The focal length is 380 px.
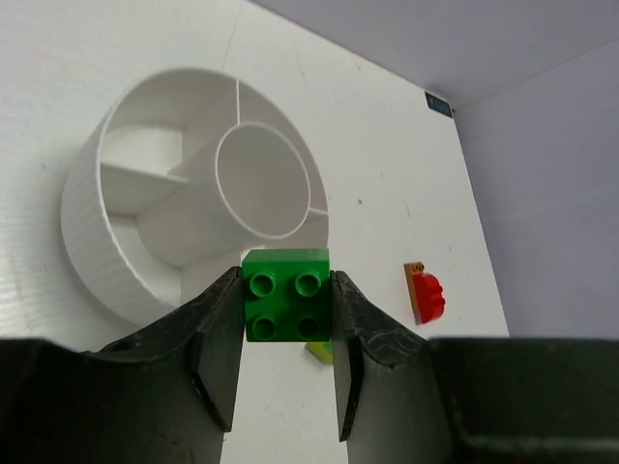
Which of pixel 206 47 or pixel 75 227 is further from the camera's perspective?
pixel 206 47

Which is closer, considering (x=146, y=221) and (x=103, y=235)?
(x=103, y=235)

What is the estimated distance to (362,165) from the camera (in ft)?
1.58

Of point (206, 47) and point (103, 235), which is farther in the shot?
point (206, 47)

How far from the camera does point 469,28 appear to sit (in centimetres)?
52.4

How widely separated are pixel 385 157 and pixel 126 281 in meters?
0.43

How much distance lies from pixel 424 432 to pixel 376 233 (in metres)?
0.44

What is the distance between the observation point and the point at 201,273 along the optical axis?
8.91 inches

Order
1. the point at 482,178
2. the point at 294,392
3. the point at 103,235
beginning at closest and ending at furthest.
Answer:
the point at 103,235, the point at 294,392, the point at 482,178

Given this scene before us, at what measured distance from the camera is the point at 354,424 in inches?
2.91

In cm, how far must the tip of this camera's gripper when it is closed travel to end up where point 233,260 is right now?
6.5

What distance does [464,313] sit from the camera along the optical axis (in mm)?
597

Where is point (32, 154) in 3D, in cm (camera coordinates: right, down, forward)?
(-16.3, -4.9, 22.7)

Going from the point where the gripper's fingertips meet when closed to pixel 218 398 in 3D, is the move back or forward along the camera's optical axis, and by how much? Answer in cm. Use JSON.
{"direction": "back", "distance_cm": 5.5}

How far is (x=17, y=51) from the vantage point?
0.766ft

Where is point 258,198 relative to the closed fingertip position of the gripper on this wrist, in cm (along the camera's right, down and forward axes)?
(-2.0, -3.9, 7.6)

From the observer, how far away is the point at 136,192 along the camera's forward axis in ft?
0.62

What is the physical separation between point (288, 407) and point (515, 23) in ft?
1.93

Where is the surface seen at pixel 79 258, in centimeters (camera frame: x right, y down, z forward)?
(-11.3, 1.2, 19.1)

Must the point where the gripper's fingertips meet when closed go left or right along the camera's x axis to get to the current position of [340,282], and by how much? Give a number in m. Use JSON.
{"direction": "right", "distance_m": 0.018}

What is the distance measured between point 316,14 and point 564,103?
522 millimetres

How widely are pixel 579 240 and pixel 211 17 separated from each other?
701mm

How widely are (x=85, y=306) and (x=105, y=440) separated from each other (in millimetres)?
210

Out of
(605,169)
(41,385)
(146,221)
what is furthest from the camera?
(605,169)

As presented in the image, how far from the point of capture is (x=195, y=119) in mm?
246

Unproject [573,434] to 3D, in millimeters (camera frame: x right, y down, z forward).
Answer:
(21, 15, 29)

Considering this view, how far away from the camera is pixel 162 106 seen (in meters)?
0.23
